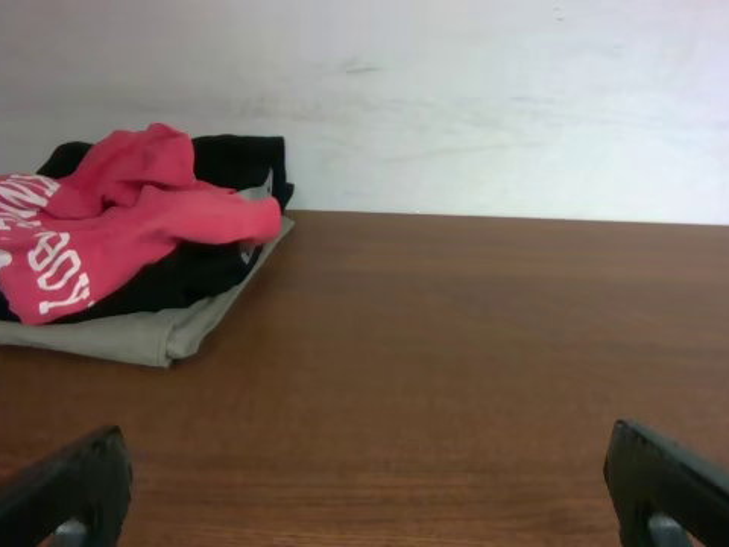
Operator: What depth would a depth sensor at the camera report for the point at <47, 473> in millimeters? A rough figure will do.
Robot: 74 millimeters.
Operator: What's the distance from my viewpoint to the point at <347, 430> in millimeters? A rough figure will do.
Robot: 320 millimeters.
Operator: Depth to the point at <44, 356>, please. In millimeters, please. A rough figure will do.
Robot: 381 millimeters.
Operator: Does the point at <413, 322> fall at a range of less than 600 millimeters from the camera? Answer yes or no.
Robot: Yes.
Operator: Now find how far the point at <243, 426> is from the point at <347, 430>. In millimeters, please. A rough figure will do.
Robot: 67 millimeters.
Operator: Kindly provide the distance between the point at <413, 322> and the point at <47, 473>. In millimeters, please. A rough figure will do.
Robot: 364 millimeters.
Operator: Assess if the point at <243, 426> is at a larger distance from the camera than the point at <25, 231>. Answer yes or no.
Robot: No.
